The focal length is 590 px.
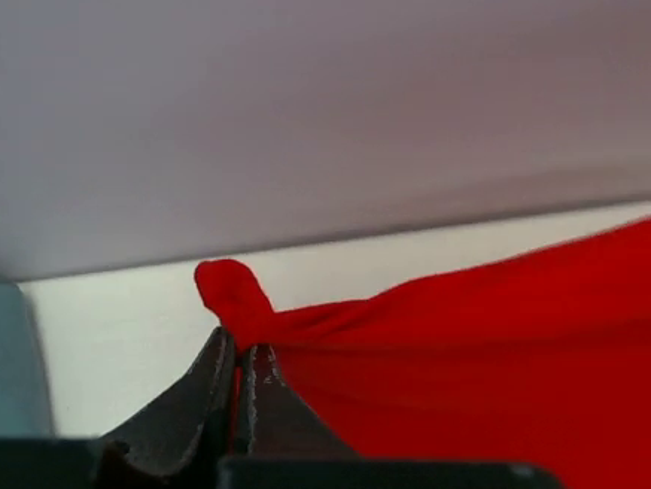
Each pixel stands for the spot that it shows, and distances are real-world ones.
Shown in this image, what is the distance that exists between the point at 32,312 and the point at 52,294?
0.020m

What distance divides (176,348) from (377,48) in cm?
26.7

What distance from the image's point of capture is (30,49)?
0.728 ft

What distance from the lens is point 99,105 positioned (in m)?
0.263

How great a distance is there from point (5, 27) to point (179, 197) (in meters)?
0.168

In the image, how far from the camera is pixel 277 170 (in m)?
0.361

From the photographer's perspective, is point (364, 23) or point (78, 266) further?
point (78, 266)

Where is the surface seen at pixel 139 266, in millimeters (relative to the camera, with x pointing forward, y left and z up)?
(454, 149, -17)

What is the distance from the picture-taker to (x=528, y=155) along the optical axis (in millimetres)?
420

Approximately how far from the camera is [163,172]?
332 millimetres

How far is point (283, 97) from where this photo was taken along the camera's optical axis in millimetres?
292

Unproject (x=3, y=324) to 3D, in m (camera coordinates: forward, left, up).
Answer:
(0.380, 0.223, -0.055)

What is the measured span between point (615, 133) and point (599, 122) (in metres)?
0.028

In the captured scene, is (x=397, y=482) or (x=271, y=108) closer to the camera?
(x=397, y=482)

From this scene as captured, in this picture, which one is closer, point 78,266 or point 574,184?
point 78,266

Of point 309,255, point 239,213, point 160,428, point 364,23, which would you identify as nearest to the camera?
point 160,428

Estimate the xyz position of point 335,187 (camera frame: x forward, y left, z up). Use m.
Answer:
(0.402, -0.006, 0.039)

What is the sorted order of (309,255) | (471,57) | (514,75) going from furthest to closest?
(309,255)
(514,75)
(471,57)

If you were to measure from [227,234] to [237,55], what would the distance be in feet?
0.655

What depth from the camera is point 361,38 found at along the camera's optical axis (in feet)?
0.865

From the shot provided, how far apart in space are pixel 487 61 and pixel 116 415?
0.330 meters

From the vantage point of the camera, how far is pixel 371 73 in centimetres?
29.1

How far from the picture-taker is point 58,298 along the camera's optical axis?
0.431 metres
